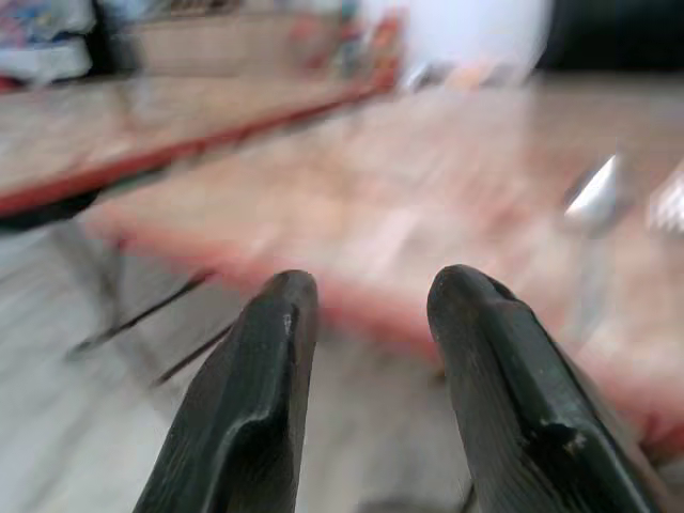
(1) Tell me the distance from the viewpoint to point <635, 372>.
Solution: approx. 6 inches
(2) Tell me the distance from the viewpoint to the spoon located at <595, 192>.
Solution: approx. 11 inches
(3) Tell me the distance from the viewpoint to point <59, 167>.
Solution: approx. 18 inches
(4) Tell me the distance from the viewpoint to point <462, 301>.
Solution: approx. 3 inches
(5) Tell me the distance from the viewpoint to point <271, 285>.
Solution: approx. 3 inches
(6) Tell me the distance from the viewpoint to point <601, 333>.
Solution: approx. 7 inches
